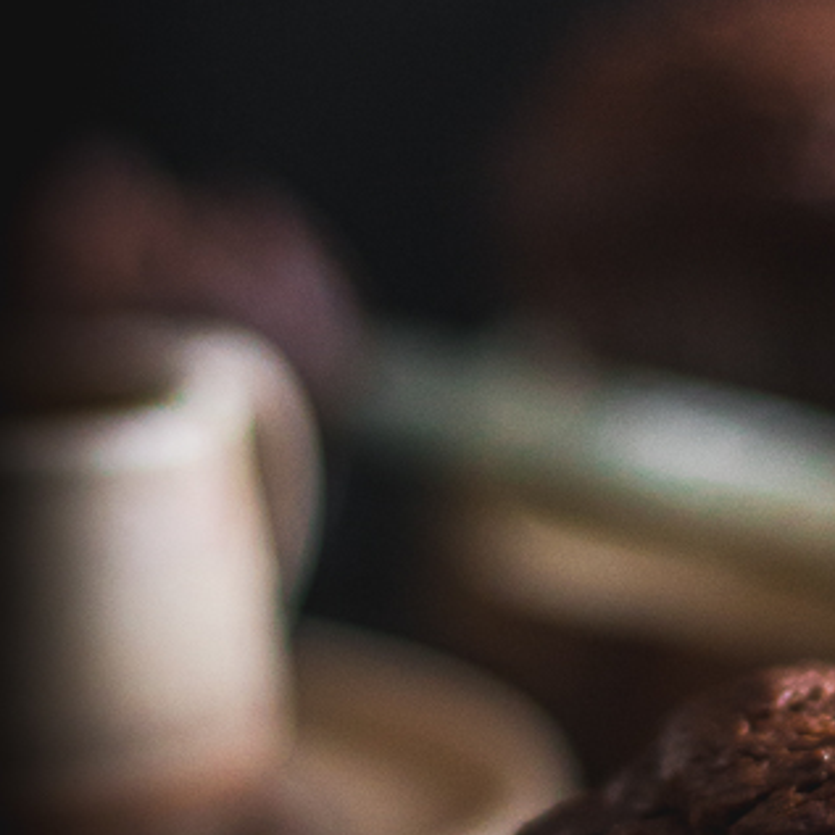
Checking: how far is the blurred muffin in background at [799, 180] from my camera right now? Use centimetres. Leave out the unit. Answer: 52.7
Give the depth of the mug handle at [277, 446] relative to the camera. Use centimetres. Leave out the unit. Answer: 44.6
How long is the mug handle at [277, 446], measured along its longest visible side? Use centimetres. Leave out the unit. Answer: 3.3
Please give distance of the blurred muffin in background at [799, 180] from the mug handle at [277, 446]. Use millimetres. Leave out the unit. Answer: 113
